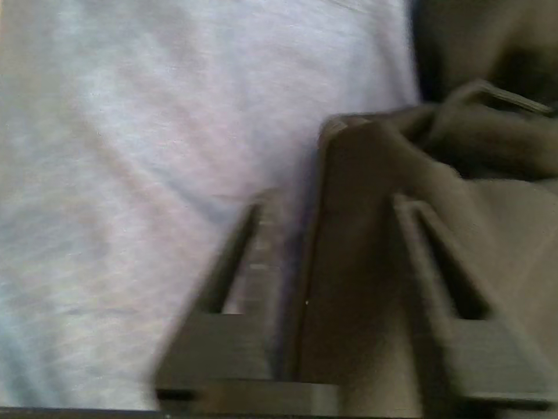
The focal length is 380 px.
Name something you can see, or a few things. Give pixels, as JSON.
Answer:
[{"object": "garment", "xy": [540, 232]}]

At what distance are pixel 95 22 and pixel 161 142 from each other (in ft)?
0.180

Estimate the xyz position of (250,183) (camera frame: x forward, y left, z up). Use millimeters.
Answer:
(185, 14, 13)

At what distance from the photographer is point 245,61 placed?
18.1cm

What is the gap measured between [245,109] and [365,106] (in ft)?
0.217

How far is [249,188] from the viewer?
0.185 metres

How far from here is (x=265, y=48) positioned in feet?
0.601

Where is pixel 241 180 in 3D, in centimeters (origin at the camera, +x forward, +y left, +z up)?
(18.4, 1.8, 1.4)

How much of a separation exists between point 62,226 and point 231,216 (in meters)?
0.072

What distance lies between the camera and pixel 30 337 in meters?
0.170

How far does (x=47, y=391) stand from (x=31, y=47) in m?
0.149

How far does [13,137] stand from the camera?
0.162m

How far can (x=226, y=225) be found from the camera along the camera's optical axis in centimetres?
18.2

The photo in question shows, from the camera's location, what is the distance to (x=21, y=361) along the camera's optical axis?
0.563ft

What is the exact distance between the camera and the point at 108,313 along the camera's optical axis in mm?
172
